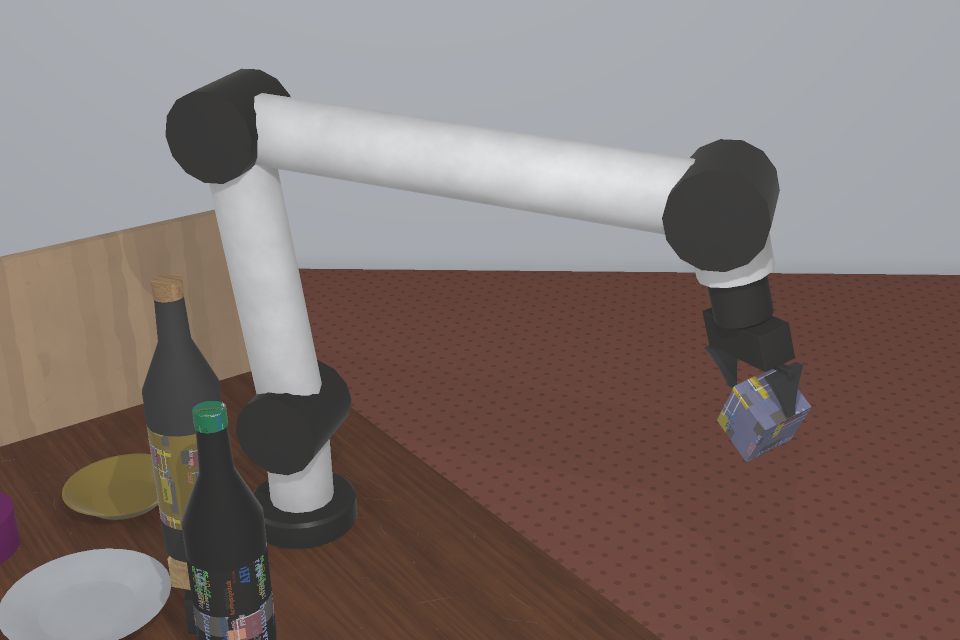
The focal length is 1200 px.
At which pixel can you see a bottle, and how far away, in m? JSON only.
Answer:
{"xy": [225, 541], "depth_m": 1.097}

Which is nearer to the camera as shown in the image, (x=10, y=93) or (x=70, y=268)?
(x=70, y=268)

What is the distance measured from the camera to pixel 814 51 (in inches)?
140.70

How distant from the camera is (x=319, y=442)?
1351mm

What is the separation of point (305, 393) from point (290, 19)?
2523mm

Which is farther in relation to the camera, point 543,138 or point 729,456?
point 729,456

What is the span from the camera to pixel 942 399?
3072mm

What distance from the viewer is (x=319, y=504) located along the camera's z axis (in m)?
1.41

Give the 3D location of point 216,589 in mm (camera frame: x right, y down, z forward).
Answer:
(-245, 251, 1117)

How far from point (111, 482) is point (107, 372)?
306 mm

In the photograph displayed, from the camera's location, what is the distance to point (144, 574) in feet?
4.39

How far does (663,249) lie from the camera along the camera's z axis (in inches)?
152.04

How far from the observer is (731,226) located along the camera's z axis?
108.4 cm

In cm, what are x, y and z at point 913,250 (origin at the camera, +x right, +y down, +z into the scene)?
(137.4, -22.0, 380.6)

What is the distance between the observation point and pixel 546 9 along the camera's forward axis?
11.733 ft

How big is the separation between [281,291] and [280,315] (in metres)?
0.03

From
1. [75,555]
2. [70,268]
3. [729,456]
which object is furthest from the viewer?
[729,456]

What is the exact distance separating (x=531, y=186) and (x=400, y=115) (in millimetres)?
162
